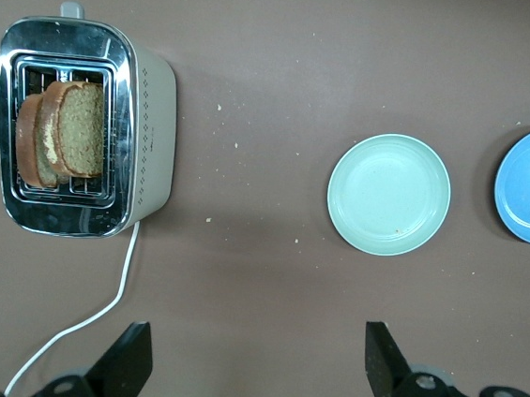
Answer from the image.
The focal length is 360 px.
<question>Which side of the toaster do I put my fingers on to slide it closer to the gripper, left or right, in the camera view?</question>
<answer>left</answer>
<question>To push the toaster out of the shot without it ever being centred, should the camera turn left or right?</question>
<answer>right</answer>
